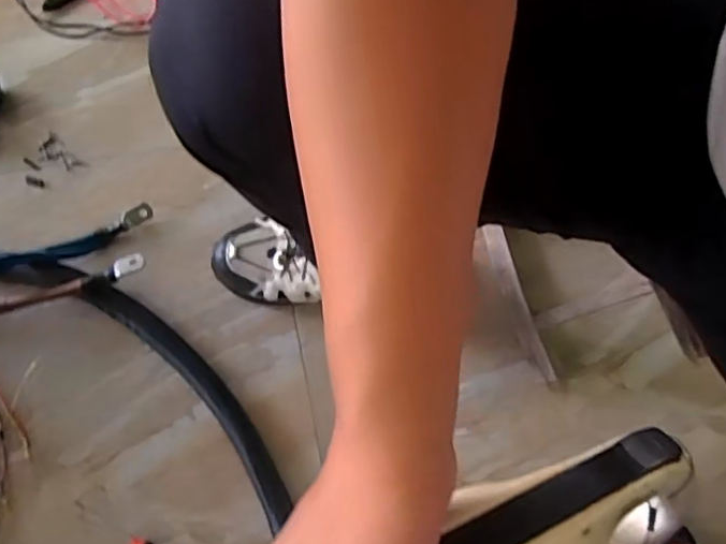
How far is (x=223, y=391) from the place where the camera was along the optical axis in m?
0.72

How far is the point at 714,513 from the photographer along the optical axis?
765 mm

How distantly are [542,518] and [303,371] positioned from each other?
47.6 centimetres

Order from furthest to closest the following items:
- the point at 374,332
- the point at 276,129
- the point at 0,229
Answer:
the point at 0,229 → the point at 276,129 → the point at 374,332

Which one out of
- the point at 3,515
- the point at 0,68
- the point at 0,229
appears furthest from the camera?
the point at 0,68

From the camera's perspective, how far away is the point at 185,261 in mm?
772

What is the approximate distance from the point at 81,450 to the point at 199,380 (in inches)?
5.86

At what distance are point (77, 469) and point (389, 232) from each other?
0.61 meters

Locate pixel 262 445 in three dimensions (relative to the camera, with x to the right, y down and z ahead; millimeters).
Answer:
(-111, 192, 707)

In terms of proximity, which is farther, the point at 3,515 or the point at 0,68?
the point at 0,68

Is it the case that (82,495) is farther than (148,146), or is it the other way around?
(148,146)

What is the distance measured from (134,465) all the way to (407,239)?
579 millimetres

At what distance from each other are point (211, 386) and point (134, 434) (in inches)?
3.86

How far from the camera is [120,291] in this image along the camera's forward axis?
0.73m

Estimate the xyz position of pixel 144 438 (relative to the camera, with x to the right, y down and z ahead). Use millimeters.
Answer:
(-242, 185, 703)

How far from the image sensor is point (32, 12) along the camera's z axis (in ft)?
2.80

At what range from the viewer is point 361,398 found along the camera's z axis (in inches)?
8.95

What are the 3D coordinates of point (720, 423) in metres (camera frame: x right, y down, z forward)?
(0.415, 0.177, 0.774)

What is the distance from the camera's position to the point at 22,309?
2.350ft

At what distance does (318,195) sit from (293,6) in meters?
0.07

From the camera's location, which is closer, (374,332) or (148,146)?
(374,332)

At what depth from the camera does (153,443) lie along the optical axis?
0.70 meters

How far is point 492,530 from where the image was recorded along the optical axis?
286 mm
